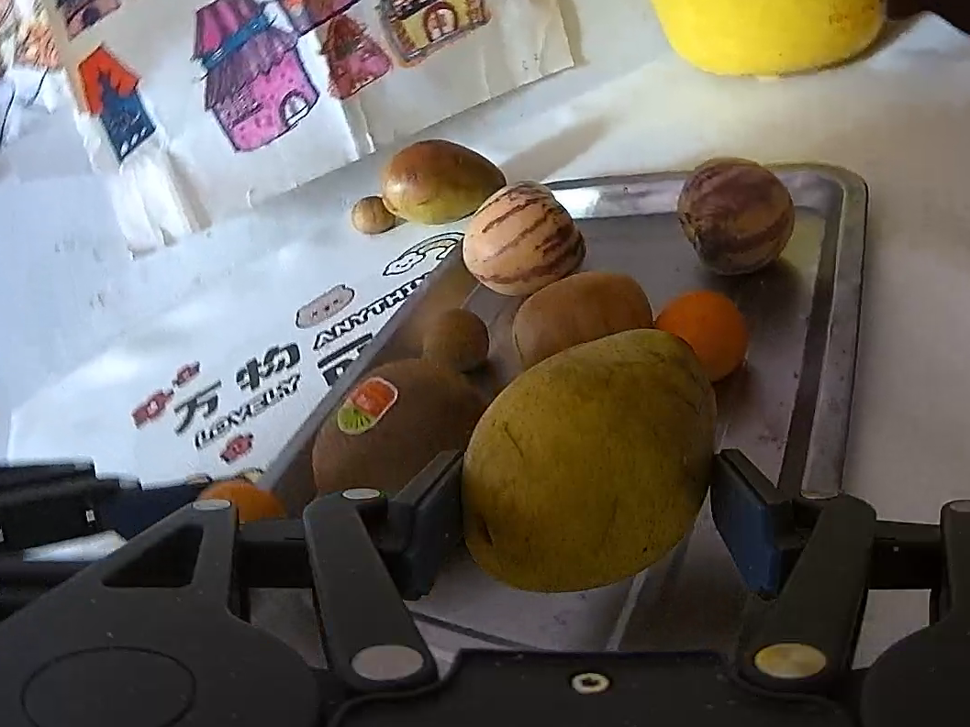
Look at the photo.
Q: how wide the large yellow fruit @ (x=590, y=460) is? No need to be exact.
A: 0.05m
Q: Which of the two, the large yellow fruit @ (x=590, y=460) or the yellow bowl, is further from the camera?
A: the yellow bowl
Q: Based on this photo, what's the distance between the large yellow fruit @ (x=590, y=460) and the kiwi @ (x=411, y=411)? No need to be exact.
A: 0.10m
